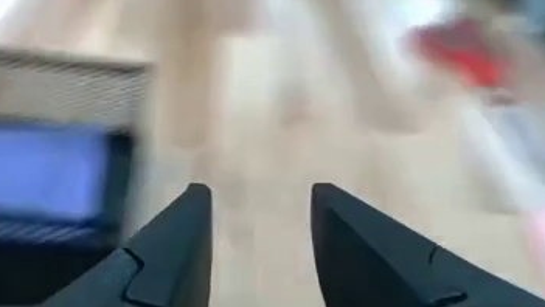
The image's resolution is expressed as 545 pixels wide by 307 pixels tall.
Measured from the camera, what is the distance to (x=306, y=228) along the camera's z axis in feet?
0.90

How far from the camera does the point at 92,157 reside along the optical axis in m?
0.27

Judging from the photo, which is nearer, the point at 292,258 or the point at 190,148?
the point at 292,258

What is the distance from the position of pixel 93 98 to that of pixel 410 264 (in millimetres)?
224

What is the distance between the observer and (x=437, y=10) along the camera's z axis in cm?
53.8

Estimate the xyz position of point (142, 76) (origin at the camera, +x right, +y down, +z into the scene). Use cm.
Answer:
(-6.9, -4.1, 25.9)

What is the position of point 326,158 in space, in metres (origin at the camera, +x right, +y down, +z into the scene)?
(0.033, 0.003, 0.320)

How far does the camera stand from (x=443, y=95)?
0.41 m

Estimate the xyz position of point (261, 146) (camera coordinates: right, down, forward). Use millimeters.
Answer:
(-8, -5, 315)

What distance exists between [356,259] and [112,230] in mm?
130

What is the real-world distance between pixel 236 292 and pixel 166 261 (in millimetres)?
173

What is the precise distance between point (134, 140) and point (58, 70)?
0.183ft

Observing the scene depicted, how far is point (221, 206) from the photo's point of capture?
272 mm

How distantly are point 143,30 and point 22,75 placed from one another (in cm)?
15.6

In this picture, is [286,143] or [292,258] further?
[286,143]

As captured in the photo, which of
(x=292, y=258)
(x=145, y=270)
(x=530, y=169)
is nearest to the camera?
(x=145, y=270)

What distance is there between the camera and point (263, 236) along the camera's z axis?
0.863ft

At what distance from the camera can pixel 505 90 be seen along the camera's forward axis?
43.4 cm

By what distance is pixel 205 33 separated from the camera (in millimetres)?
407

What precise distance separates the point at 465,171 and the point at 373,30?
0.609 feet

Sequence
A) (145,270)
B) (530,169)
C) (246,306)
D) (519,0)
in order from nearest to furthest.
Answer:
(145,270), (246,306), (530,169), (519,0)

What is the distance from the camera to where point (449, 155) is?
1.149 feet

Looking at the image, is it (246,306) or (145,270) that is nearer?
(145,270)
